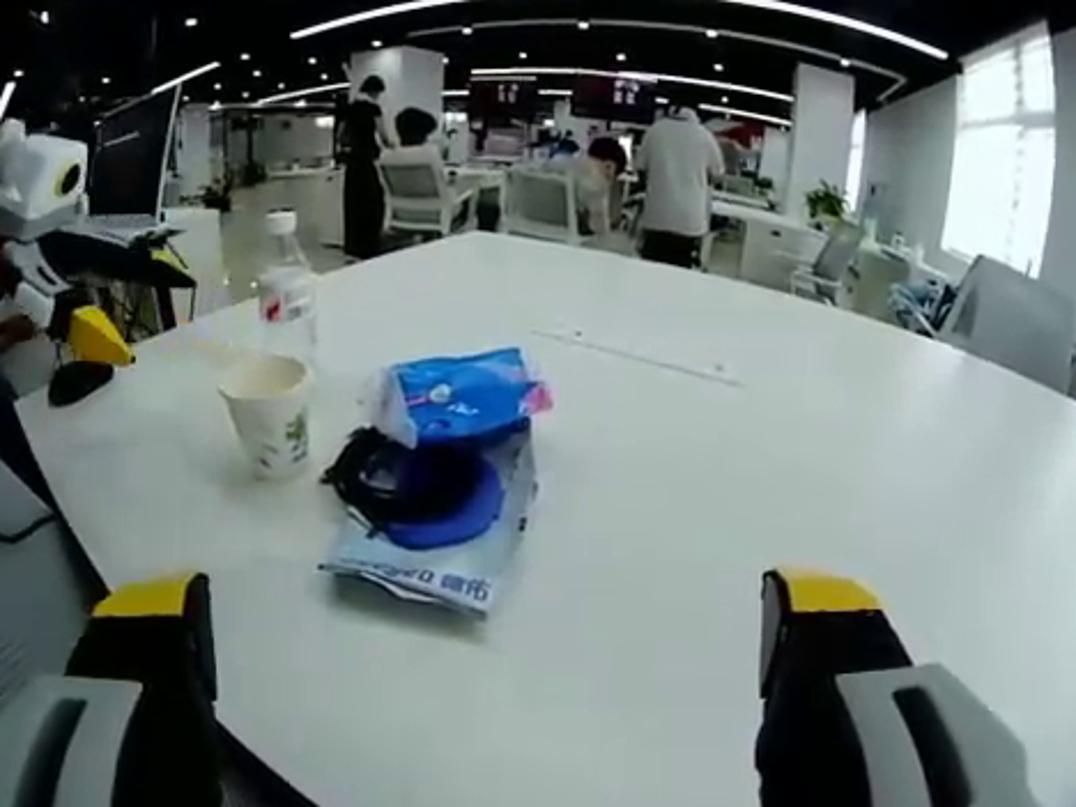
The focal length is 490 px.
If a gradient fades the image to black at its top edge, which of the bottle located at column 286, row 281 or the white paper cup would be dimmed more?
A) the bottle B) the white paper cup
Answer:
A
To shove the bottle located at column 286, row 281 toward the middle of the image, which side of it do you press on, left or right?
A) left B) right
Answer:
A
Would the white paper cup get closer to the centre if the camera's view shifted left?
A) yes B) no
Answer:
A
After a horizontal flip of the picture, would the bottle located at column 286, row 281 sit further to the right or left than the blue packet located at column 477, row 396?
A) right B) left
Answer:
A
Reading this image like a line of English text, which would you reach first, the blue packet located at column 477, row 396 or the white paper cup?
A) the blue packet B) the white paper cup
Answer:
B
